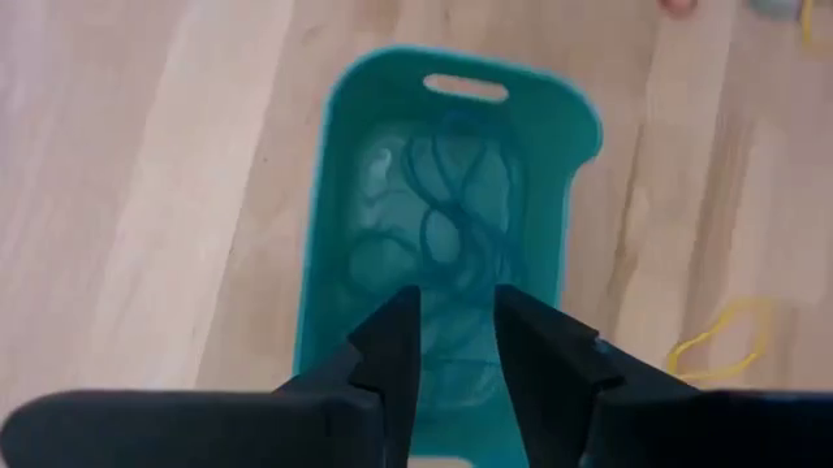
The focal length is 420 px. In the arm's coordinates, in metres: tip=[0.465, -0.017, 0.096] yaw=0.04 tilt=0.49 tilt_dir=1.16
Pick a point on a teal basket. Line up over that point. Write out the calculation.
Teal basket: pixel (449, 167)
Going straight down, the gripper lands at: (396, 295)
Error right in the image ≈ 0.024 m
Error up in the image ≈ 0.061 m
Image right, in the arm's axes = (cos(yaw), sin(yaw)) = (cos(0.04), sin(0.04)) = (0.999, 0.040)
Image up, in the arm's axes = (-sin(yaw), cos(yaw)) = (-0.040, 0.999)
Move = error right × image right + error up × image up = 0.024 × (0.999, 0.040) + 0.061 × (-0.040, 0.999) = (0.022, 0.062) m
Target = tip + move = (0.465, -0.017) + (0.022, 0.062) = (0.487, 0.045) m
Length of the move = √(0.022² + 0.062²) = 0.066 m
Already lined up (within 0.02 m)? 0.066 ≥ 0.02, so no
